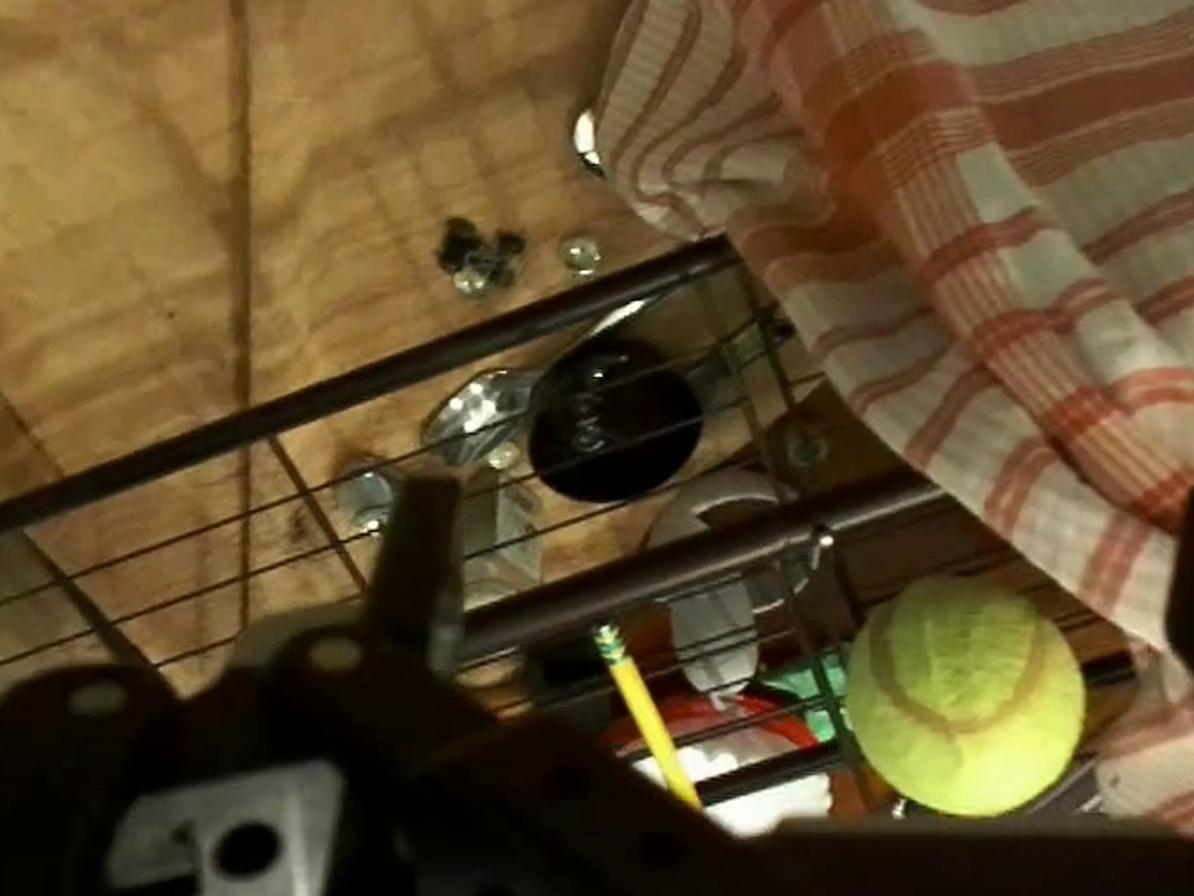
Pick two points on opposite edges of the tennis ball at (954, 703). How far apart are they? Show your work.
Real size ≈ 6.2 cm
Endpoints: (868, 765), (1059, 629)
Size in pixels = √((1059 − 868)² + (765 − 629)²) = 234 px
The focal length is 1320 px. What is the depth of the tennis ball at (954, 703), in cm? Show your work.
Depth = focal length × real size ÷ size in pixels = 1320 × 6.2 ÷ 234 = 35.0 cm
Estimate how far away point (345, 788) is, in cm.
10.6
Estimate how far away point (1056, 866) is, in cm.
9.2
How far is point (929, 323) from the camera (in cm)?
38.2
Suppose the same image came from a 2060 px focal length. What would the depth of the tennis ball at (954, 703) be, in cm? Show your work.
Depth = focal length × real size ÷ size in pixels = 2060 × 6.2 ÷ 234 = 54.6 cm
